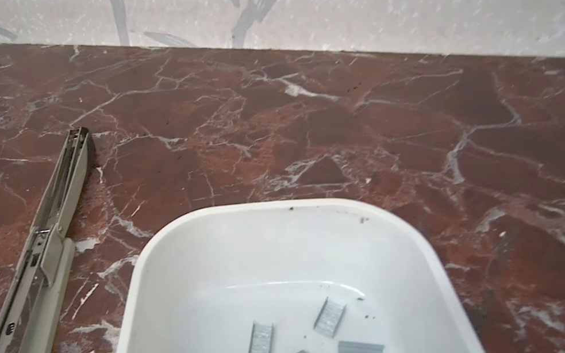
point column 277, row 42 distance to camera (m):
0.605
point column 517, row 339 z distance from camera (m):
0.261
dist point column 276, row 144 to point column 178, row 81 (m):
0.191
